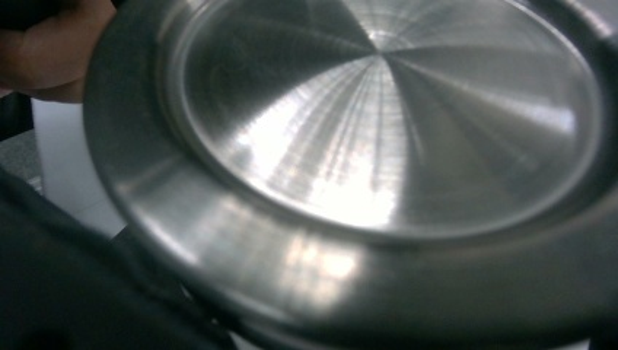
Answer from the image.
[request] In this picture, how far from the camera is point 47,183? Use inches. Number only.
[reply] 9.5
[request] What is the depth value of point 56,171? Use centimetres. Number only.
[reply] 24.8
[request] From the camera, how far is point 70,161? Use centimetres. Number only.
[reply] 25.4
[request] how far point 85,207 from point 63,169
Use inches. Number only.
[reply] 2.0
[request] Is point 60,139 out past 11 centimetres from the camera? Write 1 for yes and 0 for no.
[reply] 1
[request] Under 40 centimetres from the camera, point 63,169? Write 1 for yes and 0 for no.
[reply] 1
